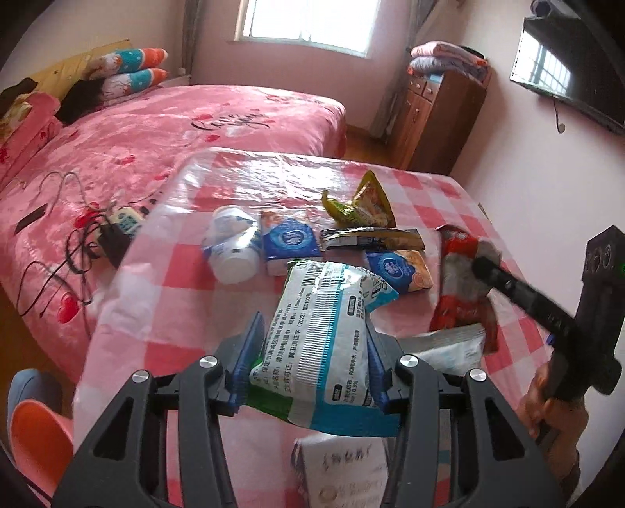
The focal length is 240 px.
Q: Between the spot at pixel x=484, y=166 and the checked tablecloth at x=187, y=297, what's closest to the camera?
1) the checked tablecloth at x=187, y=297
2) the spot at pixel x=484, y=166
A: 1) the checked tablecloth at x=187, y=297
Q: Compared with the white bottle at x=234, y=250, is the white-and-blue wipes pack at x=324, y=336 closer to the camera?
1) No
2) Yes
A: 2) Yes
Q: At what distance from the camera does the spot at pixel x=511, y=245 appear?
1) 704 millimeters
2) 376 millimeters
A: 1) 704 millimeters
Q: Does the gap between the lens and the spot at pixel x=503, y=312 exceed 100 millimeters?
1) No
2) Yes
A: 2) Yes
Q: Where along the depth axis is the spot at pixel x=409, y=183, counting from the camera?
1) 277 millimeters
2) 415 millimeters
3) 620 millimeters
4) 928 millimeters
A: 2) 415 millimeters
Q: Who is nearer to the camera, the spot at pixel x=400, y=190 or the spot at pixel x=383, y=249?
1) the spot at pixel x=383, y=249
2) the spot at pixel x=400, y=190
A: 1) the spot at pixel x=383, y=249
